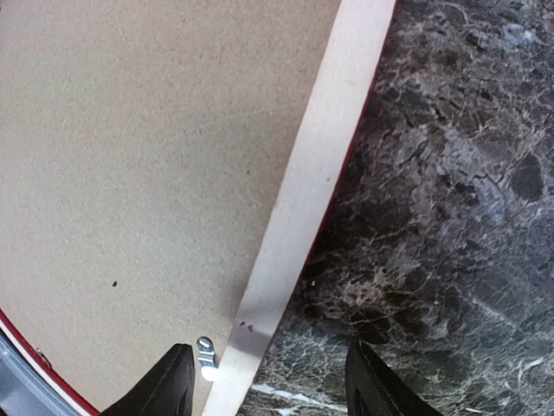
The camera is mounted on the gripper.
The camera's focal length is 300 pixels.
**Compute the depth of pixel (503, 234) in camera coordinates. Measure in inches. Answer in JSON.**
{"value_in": 3.4}

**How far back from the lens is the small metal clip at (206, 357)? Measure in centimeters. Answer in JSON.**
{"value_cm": 12.4}

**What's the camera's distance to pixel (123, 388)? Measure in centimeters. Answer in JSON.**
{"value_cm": 15.6}

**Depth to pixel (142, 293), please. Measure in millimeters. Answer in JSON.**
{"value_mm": 129}

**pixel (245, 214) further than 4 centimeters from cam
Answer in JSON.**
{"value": true}

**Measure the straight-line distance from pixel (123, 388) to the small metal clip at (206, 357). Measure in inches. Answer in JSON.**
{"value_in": 3.6}

